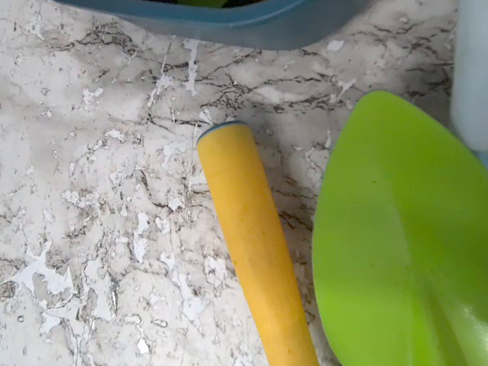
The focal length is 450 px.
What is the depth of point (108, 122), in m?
0.24
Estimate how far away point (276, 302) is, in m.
0.17
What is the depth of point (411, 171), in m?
0.15
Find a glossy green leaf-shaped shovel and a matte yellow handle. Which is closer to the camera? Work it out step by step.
Glossy green leaf-shaped shovel: pixel (432, 287), depth ≈ 15.4 cm
Matte yellow handle: pixel (225, 147), depth ≈ 18.4 cm
Depths: 15.4 < 18.4
Answer: glossy green leaf-shaped shovel
